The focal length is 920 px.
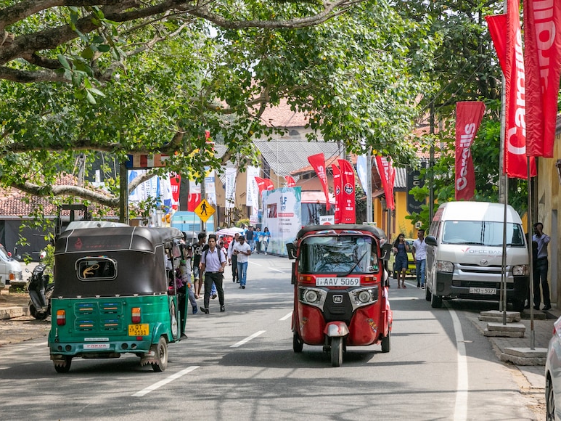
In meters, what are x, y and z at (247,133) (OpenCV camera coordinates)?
(-0.86, -1.99, 23.63)

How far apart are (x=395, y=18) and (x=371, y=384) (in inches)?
590

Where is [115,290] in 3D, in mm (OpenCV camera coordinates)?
(-2247, 1089, 12450)

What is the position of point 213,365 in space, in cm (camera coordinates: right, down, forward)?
(-94, 219, 1296)

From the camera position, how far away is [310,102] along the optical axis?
76.0 ft

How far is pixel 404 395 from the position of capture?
1022cm

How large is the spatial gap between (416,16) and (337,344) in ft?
67.0

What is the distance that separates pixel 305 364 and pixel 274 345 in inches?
85.1

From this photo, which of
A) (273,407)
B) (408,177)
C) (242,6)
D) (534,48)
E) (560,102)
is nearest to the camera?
(273,407)

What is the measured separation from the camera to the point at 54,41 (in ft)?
36.6

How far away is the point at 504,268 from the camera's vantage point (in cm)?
1688

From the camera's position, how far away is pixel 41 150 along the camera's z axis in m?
23.3

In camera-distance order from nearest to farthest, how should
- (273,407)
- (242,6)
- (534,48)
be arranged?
(273,407) → (534,48) → (242,6)

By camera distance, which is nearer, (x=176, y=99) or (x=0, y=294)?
(x=176, y=99)

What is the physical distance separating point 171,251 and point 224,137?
29.2 feet

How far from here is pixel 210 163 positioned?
23.9m

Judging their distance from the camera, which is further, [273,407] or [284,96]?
[284,96]

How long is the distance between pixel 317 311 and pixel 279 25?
4143 millimetres

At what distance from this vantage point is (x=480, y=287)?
2175 cm

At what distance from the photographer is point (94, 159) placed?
2852cm

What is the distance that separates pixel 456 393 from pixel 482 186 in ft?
67.3

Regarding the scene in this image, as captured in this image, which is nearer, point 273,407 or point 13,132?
point 273,407

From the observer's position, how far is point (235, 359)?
1352cm
